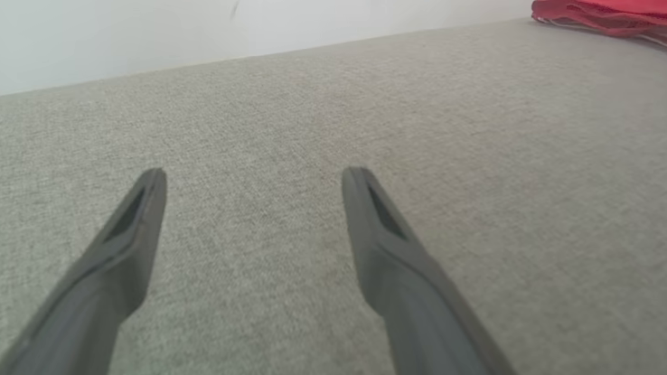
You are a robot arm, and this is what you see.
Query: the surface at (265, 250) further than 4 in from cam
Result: Yes.
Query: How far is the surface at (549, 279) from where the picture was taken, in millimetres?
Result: Roughly 136 mm.
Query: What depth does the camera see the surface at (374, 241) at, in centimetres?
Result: Roughly 8.7 cm.
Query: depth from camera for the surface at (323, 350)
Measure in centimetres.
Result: Roughly 10.5 cm.
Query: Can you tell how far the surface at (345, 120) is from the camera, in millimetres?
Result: Roughly 205 mm.
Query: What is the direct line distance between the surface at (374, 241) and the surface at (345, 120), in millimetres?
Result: Roughly 125 mm.
